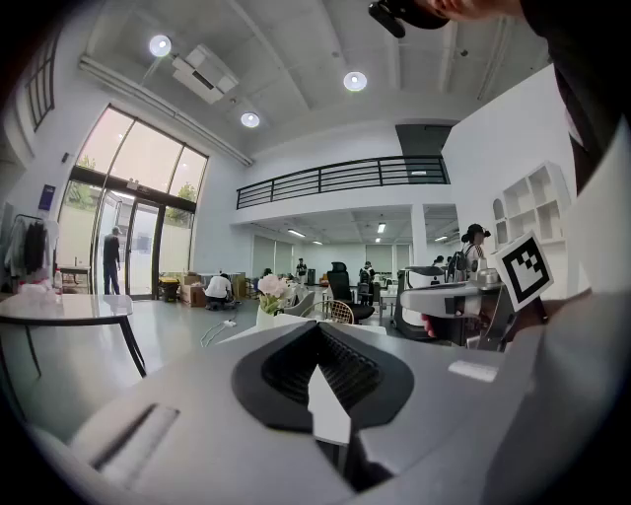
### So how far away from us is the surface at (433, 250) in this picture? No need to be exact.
That's 556 cm.

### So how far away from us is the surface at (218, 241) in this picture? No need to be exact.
That's 416 cm.

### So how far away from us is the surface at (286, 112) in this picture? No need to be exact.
That's 360 cm.

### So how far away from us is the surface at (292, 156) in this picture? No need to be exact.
That's 414 cm.

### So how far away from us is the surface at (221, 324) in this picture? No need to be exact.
That's 220 cm.

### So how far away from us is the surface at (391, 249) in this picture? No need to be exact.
That's 573 cm.

